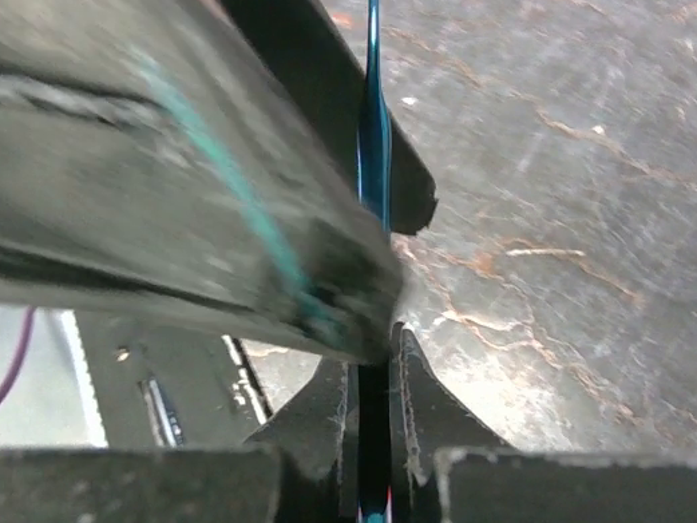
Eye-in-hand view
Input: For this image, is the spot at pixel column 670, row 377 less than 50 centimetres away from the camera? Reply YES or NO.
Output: YES
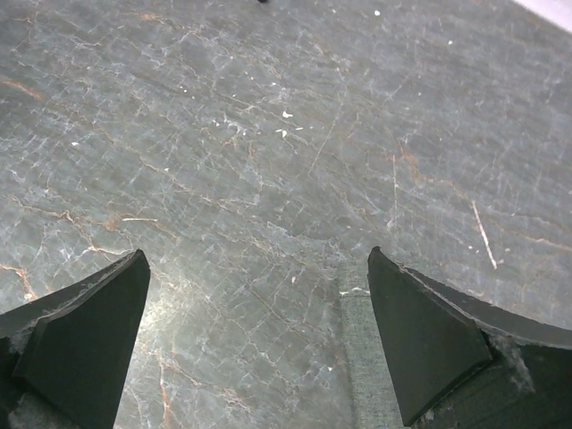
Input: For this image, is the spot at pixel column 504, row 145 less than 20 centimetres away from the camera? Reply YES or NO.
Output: NO
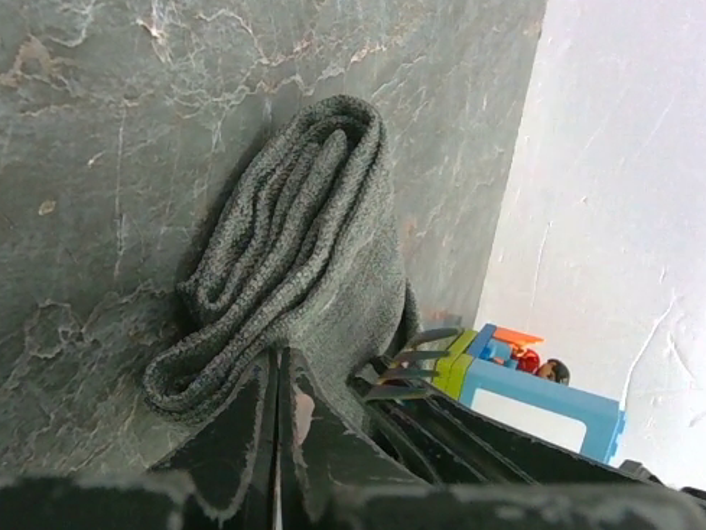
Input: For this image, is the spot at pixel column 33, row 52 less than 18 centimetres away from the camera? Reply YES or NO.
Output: YES
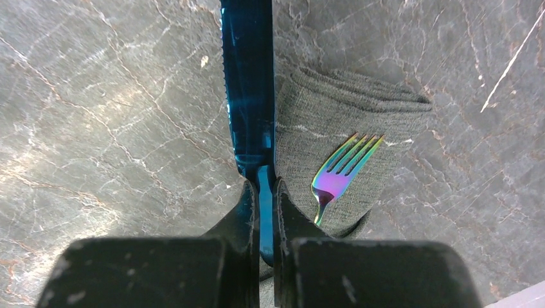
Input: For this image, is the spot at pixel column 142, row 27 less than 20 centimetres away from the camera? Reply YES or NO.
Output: YES
